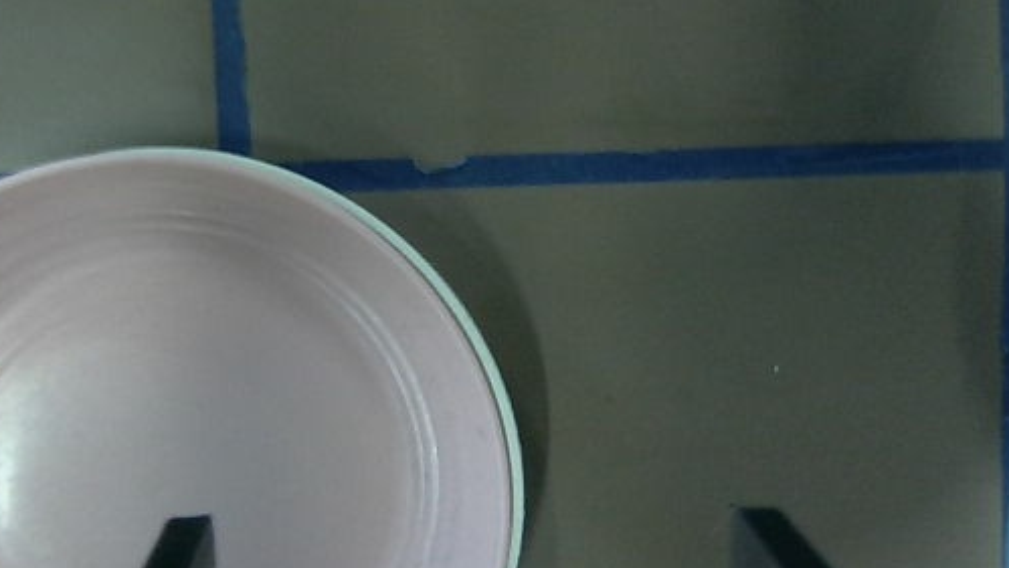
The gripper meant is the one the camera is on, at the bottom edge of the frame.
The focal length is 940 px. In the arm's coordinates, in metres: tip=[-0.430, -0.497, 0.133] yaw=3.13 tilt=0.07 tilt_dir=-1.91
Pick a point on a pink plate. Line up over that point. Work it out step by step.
Pink plate: pixel (122, 340)
Spot straight below the gripper: (427, 377)
Offset right in the picture ≈ -0.095 m
Offset up in the picture ≈ 0.012 m
Picture right, in the arm's axes = (cos(yaw), sin(yaw)) = (cos(3.13), sin(3.13)) = (-1.000, 0.012)
Picture up, in the arm's axes = (-sin(yaw), cos(yaw)) = (-0.012, -1.000)
Move = offset right × picture right + offset up × picture up = -0.095 × (-1.000, 0.012) + 0.012 × (-0.012, -1.000) = (0.095, -0.013) m
Target = tip + move = (-0.430, -0.497) + (0.095, -0.013) = (-0.335, -0.510) m
Distance to move = √(0.095² + (-0.013)²) = 0.096 m
Lined up already (within 0.02 m)? 0.096 ≥ 0.02, so no
